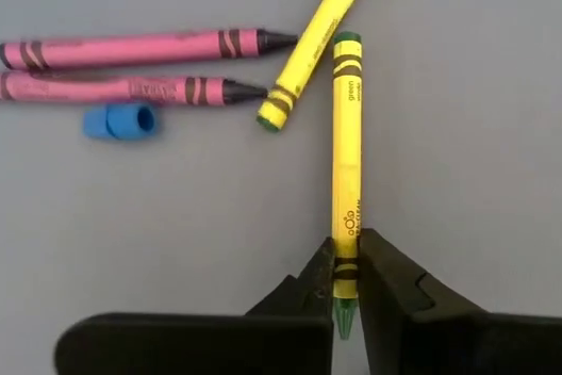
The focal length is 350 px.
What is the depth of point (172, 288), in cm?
10.5
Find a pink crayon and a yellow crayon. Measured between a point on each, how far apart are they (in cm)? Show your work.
Pink crayon: at (150, 49), depth ≈ 10.2 cm
Yellow crayon: at (276, 109), depth ≈ 9.7 cm
Difference across the image ≈ 4.3 cm
Depth difference = 10.2 - 9.7 = 0.5 cm
Straight-line distance = sqrt(difference across the image^2 + depth difference^2) = sqrt(4.3^2 + 0.5^2) = 4.3 cm
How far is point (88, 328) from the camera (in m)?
0.04
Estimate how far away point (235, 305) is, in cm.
10.4
